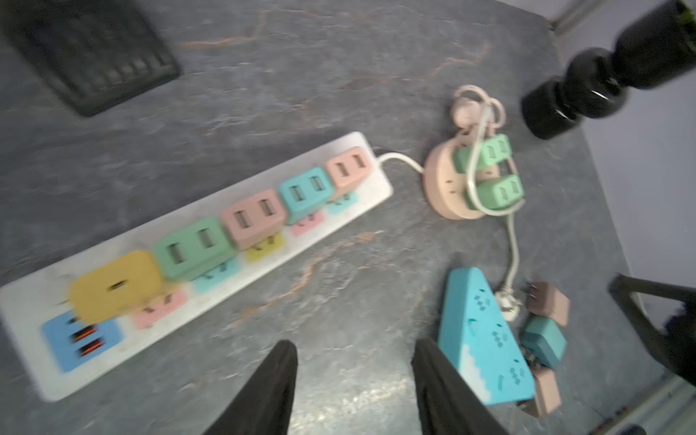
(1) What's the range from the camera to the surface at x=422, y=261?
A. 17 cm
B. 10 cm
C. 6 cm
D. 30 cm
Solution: D
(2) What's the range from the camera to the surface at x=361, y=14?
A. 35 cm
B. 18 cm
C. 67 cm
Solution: A
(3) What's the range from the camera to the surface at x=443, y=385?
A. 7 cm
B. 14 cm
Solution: A
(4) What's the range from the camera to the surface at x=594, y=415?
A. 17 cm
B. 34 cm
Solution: B
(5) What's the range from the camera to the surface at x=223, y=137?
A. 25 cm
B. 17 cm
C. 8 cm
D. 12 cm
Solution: A
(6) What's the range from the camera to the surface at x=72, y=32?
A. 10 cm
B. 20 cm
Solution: B
